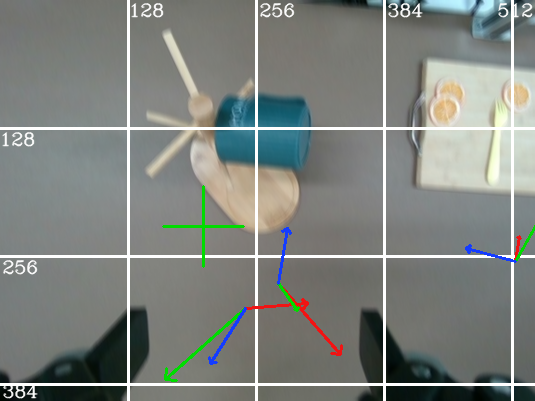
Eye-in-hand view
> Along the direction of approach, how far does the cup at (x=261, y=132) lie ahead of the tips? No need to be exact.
24 centimetres
